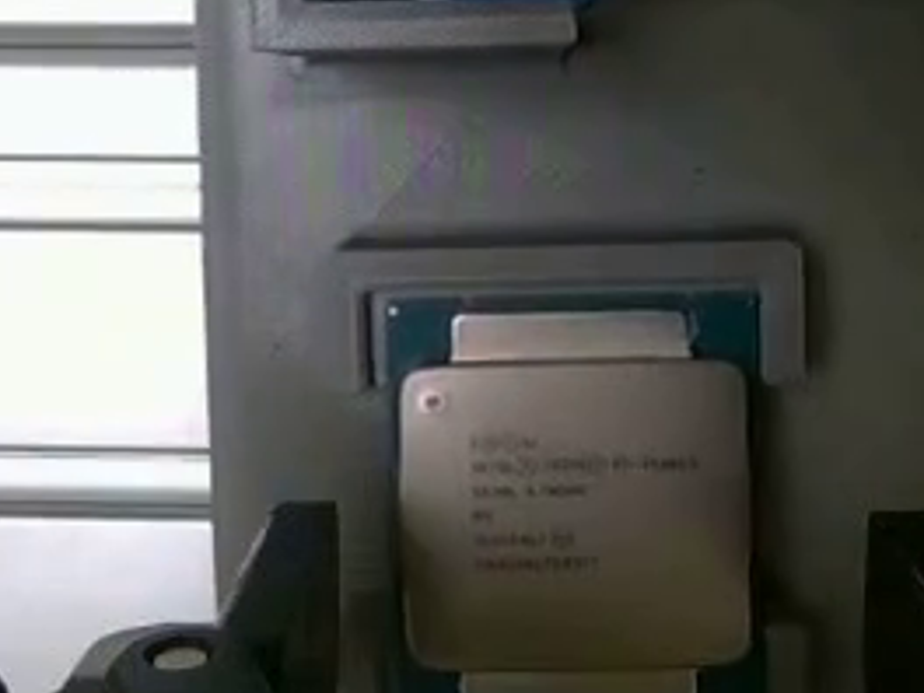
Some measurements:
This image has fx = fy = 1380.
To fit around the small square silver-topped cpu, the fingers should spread 4.2 cm.
